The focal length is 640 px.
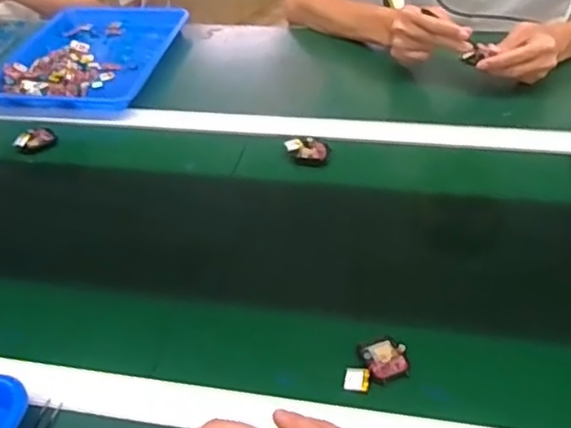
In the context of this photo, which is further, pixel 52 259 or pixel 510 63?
pixel 52 259

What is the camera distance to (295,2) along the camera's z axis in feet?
3.469

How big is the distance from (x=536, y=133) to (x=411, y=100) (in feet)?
0.683

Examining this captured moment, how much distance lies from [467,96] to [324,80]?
0.763ft

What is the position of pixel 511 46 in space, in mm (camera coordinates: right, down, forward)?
(300, -223, 857)

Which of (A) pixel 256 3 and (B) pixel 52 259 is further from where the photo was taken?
(A) pixel 256 3

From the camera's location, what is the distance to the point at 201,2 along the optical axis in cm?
232.1

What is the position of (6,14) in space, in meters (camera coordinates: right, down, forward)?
(-0.545, -0.390, 1.238)

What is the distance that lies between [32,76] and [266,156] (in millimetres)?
395

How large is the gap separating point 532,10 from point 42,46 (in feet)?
2.736

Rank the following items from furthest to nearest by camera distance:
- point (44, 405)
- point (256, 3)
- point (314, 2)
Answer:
point (256, 3), point (314, 2), point (44, 405)

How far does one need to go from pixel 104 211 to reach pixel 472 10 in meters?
0.797

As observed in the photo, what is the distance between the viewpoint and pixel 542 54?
0.846 meters

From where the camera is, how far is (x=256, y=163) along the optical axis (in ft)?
2.668

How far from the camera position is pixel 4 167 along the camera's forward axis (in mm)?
1203

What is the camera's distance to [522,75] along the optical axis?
0.862 m

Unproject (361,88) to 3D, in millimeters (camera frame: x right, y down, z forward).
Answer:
(120, -200, 1017)

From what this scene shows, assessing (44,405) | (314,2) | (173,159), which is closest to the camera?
(44,405)

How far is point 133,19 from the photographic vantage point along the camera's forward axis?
1116 mm

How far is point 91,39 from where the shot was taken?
3.521ft

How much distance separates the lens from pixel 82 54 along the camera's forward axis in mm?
1006

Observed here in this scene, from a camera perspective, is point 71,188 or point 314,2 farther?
point 71,188

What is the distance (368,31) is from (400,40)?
0.080 metres
